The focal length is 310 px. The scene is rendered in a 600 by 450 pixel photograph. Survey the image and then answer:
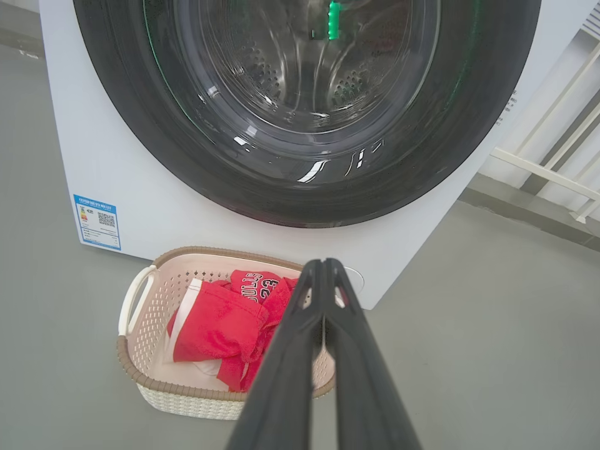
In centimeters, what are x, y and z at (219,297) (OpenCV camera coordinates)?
(-12.0, 11.0, 46.1)

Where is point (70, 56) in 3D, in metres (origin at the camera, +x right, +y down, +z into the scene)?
(-0.271, -0.199, 0.372)

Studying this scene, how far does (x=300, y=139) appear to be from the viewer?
44.3 cm

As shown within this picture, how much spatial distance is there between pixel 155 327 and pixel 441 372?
1.831 feet

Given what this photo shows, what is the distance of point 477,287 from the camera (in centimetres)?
89.0

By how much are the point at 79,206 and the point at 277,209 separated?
32.7 cm

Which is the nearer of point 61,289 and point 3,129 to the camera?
point 61,289

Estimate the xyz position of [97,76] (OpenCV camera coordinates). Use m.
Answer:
(-0.246, -0.181, 0.385)

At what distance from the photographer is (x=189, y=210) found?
498mm

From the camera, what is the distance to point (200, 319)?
1.493 feet

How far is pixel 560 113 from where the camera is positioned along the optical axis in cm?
122.0

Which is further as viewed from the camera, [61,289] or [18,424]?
[61,289]

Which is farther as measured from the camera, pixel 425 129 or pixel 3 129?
pixel 3 129

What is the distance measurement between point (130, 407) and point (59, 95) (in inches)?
16.17

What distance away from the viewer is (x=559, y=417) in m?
0.629

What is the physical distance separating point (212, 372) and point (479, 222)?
1213 millimetres

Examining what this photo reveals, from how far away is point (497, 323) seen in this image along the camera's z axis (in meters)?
0.798

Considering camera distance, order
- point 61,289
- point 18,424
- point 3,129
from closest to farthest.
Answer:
point 18,424 → point 61,289 → point 3,129

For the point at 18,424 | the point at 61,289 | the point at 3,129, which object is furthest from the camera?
the point at 3,129

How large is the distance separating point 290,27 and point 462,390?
721 millimetres

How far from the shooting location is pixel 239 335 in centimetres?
42.9

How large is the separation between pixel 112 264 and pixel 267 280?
10.68 inches

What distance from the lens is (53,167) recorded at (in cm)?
62.1
